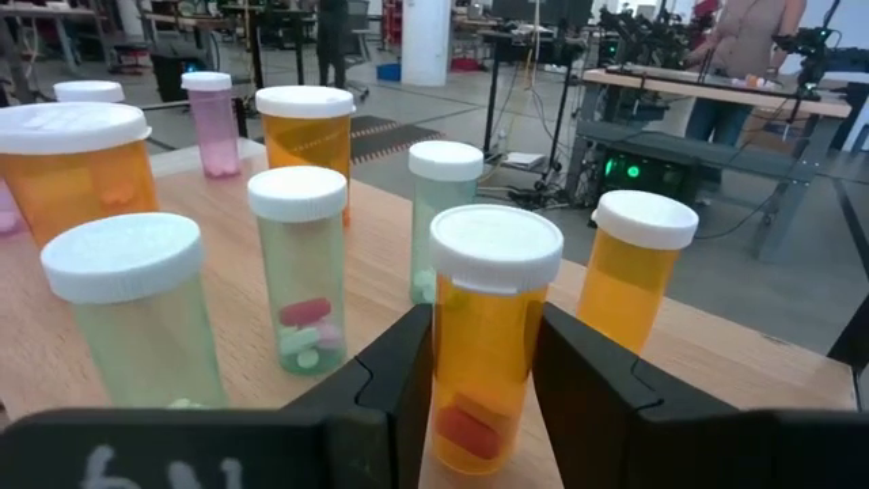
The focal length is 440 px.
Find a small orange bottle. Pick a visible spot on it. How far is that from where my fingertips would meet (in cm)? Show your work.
Where the fingertips would meet: pixel (481, 321), depth ≈ 10.9 cm
Small orange bottle: pixel (646, 223), depth ≈ 12.4 cm
Ahead = object depth − fingertip depth = 12.4 − 10.9 = 1.5 cm
Right of the fingertips ≈ 4.8 cm
Down from the fingertips ≈ -2.5 cm
Straight-line distance = √(ahead² + right² + down²) = √(1.5² + 4.8² + (-2.5)²) = 5.6 cm
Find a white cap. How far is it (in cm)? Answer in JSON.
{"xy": [125, 257], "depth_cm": 8.7}
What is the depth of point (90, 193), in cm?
14.5
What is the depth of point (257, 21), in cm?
371.5
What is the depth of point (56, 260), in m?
0.08
